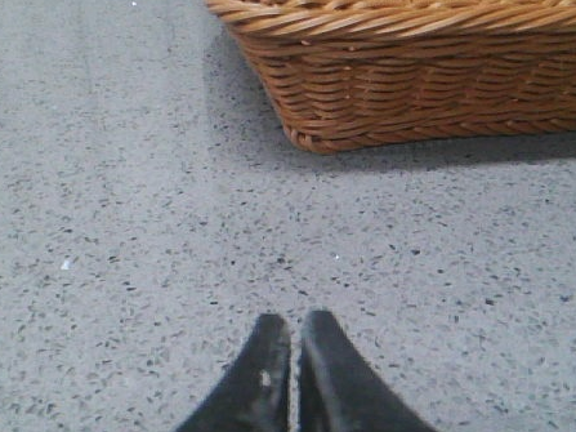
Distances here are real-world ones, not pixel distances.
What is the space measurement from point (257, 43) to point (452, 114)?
0.279 feet

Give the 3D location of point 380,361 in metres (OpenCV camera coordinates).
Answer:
(0.025, 0.040, 0.174)

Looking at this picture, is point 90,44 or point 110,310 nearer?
point 110,310

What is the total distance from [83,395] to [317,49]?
12.8 centimetres

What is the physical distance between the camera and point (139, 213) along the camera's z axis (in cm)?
22.9

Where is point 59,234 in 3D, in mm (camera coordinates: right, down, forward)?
(-78, 6, 220)

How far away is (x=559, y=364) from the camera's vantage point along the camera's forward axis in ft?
0.570

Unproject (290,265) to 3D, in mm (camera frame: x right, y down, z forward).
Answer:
(1, 16, 207)

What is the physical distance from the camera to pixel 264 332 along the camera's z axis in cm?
10.2

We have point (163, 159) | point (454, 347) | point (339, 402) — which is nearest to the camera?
point (339, 402)

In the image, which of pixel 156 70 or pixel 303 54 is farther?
pixel 156 70

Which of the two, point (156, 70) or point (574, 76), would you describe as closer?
point (574, 76)

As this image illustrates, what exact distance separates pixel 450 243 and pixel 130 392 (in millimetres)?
114

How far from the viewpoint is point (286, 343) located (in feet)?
0.328

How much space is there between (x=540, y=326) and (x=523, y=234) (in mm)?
45

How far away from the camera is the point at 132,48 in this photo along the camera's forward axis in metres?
0.356

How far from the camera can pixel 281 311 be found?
0.189 metres

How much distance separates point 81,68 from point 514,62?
0.218 meters

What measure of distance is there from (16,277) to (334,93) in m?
0.124

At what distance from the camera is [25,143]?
26.9 centimetres

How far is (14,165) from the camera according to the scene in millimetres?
255

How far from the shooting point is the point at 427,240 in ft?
0.712

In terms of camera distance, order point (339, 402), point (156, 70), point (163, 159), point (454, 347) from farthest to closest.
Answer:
point (156, 70)
point (163, 159)
point (454, 347)
point (339, 402)
